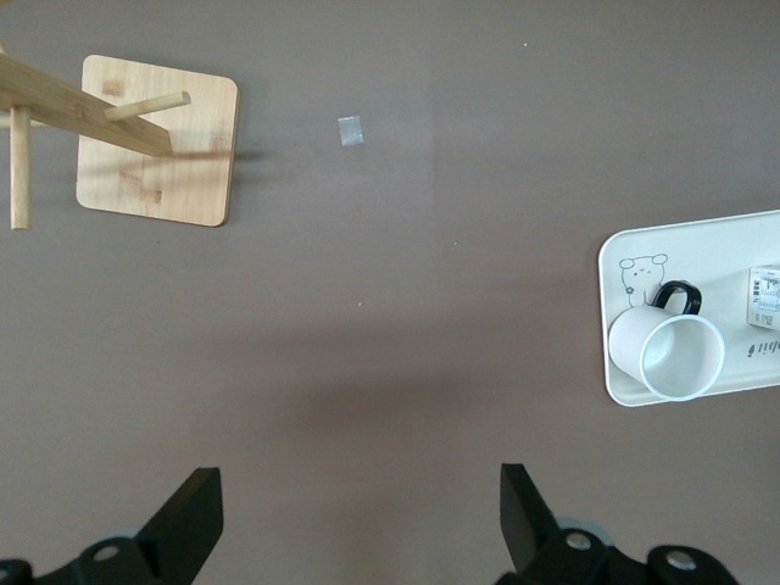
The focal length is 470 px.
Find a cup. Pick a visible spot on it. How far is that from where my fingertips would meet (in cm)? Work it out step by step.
Where the fingertips would meet: pixel (364, 476), depth ≈ 16.4 cm
Cup: pixel (673, 352), depth ≈ 57.8 cm
Forward = object depth − fingertip depth = 57.8 − 16.4 = 41.4 cm
Right of the fingertips ≈ 35.5 cm
Down from the fingertips ≈ 0.6 cm
Straight-line distance = √(forward² + right² + down²) = √(41.4² + 35.5² + 0.6²) = 54.5 cm
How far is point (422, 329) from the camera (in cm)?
56.2
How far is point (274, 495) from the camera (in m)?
0.581
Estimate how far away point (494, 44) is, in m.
0.520
